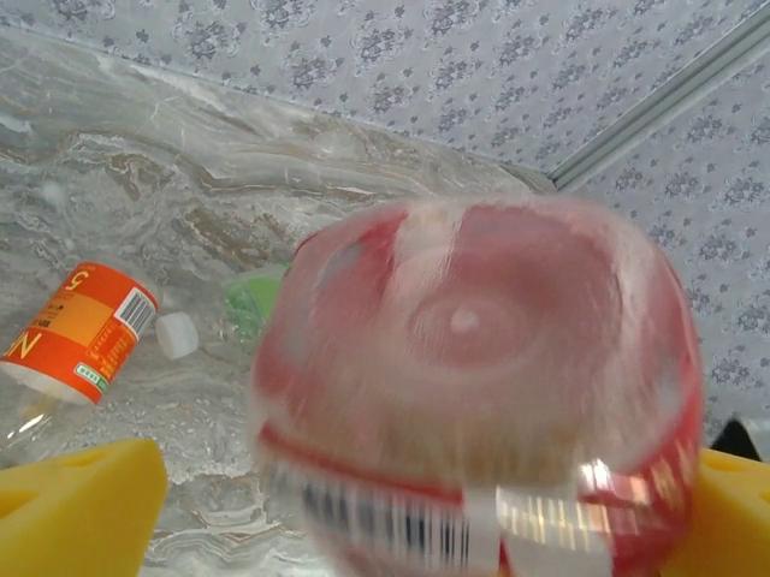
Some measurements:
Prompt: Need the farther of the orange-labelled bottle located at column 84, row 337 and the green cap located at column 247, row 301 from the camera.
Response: The green cap.

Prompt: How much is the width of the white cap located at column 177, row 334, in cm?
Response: 2.6 cm.

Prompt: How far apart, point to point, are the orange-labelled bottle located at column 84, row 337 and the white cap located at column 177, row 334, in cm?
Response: 5.8 cm.

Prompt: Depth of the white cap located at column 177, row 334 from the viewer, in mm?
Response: 328 mm.

